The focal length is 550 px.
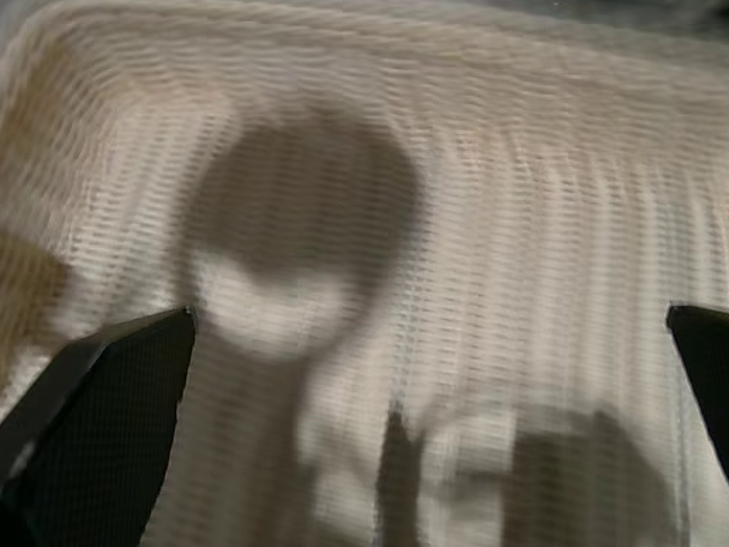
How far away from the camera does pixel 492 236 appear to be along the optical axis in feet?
0.929

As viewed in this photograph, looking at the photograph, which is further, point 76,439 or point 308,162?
point 308,162

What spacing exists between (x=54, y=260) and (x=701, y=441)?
33.1cm

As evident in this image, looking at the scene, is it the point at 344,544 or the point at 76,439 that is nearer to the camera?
the point at 76,439

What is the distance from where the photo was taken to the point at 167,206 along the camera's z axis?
306 millimetres

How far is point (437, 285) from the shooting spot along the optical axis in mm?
276

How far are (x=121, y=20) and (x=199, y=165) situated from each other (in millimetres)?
83

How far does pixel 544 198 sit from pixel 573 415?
11.2cm

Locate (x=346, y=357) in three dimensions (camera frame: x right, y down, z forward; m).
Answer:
(-0.009, 0.040, 0.267)

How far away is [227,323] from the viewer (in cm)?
27.8

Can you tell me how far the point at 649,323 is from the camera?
0.867 feet

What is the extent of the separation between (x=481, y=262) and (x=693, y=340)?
18.1 centimetres

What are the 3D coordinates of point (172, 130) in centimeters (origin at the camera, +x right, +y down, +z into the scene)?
(-11.1, -8.3, 32.3)

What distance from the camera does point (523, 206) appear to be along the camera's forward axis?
288mm

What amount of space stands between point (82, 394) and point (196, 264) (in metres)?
0.229

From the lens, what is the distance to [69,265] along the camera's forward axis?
300 millimetres

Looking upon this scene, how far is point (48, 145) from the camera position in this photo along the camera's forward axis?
0.291 m

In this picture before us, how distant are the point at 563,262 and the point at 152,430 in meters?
0.233

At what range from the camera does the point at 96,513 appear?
0.071m

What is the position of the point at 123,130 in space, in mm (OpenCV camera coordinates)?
(-141, -84, 326)
